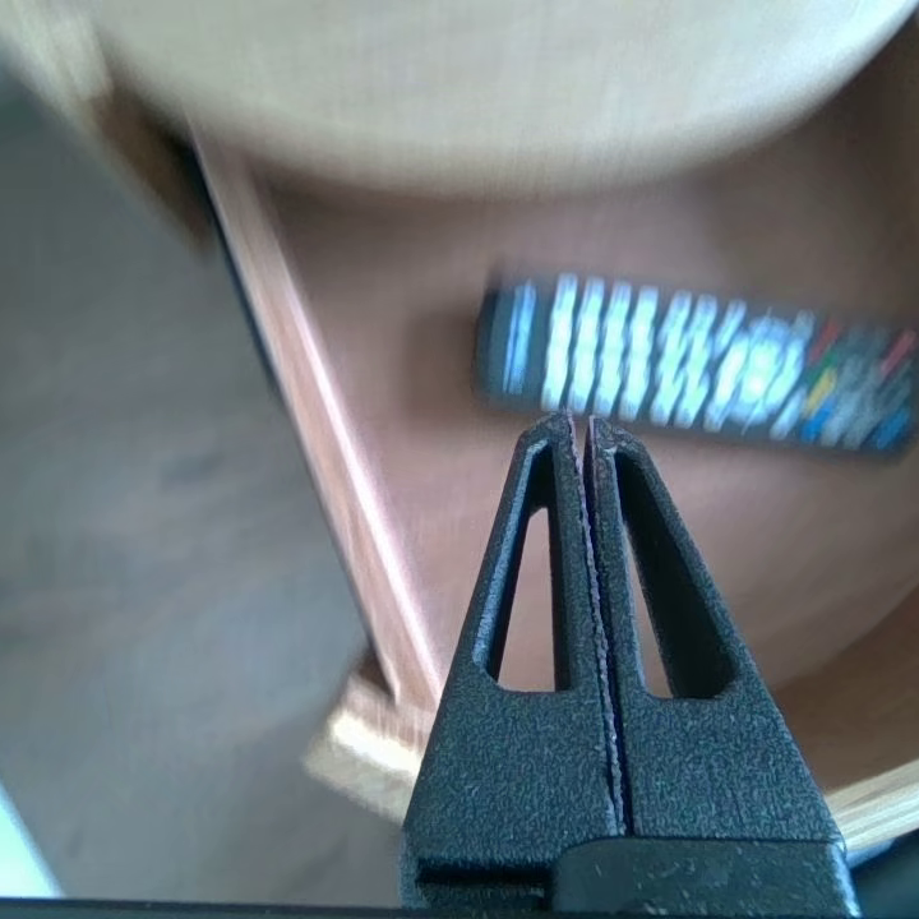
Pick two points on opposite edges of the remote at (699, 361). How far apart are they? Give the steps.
Physical span ~ 5.6 cm
Opposite edges: (690, 432), (709, 295)
Span in the image = sqrt((709 - 690)**2 + (432 - 295)**2) = 138 px
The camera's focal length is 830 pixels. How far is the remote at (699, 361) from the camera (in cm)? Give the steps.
Depth = focal length * physical span / span in the image = 830 * 5.6 / 138 = 33.7 cm
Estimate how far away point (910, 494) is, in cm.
35.3
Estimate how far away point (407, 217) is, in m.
0.344
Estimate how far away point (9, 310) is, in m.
0.806
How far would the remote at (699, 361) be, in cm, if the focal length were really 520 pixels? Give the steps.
Depth = focal length * physical span / span in the image = 520 * 5.6 / 138 = 21.1 cm
